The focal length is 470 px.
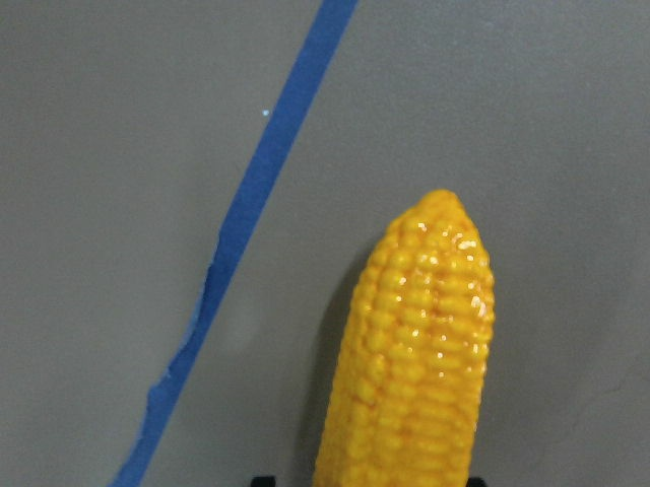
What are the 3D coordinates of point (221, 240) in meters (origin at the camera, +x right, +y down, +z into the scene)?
(-0.034, 0.000, 0.154)

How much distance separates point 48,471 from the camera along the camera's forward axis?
0.162 metres

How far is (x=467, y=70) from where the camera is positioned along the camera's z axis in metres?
0.149

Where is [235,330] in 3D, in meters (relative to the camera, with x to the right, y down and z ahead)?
(-0.030, 0.030, 0.157)

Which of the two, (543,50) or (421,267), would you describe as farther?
(543,50)

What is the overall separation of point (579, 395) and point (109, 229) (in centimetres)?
16.7

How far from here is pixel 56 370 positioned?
159 mm

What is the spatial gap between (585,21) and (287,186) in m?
0.107

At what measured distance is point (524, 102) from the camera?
14.9cm

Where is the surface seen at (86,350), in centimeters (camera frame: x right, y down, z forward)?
(-8.1, 3.7, 15.8)

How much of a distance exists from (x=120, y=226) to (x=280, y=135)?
0.061m

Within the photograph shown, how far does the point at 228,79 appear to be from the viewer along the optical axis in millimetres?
150

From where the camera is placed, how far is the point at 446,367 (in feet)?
0.382

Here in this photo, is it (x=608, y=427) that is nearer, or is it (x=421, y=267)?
(x=421, y=267)

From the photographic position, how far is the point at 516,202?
152 millimetres

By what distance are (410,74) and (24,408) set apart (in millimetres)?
171

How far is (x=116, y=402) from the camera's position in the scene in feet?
0.524

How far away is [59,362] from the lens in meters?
0.159

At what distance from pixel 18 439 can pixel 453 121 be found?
0.599 feet

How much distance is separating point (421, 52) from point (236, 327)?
0.353ft

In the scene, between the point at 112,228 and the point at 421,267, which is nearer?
the point at 421,267
